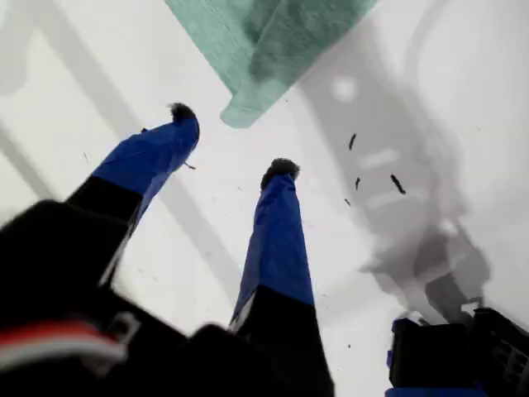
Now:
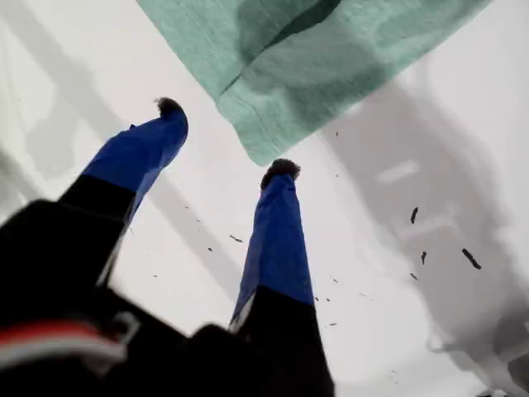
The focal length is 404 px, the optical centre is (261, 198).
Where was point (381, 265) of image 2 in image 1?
[321, 187]
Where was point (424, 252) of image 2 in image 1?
[360, 174]
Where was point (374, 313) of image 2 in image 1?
[311, 235]
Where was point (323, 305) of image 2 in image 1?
hidden
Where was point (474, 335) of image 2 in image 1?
[397, 257]
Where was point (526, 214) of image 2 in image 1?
[451, 136]
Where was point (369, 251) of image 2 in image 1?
[311, 173]
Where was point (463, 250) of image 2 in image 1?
[394, 172]
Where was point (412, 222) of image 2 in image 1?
[352, 142]
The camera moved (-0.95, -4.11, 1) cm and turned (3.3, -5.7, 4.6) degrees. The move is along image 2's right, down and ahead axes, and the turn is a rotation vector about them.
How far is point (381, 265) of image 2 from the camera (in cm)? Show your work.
In image 1: (321, 187)
Lens distortion: small
Without the rotation = (321, 187) rotated by (-3.3, 5.7, -4.6) degrees = (363, 204)
Shift in y = 204 - 265 = -61 px
Pixels from centre = 204 - 198 = 6 px
Depth = (focal length * move down - pixels from centre * move ahead) / shift = (404 * (-4.11) - 6 * 1) / (-61) = (-1660.44 - 6) / (-61) = -1666.44 / (-61) = 27.3 cm
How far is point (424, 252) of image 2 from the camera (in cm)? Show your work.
In image 1: (360, 174)
Lens distortion: small
Without the rotation = (360, 174) rotated by (-3.3, 5.7, -4.6) degrees = (402, 187)
Shift in y = 187 - 252 = -65 px
Pixels from centre = 187 - 198 = -11 px
Depth = (focal length * move down - pixels from centre * move ahead) / shift = (404 * (-4.11) - (-11) * 1) / (-65) = (-1660.44 - (-11)) / (-65) = -1649.44 / (-65) = 25.4 cm
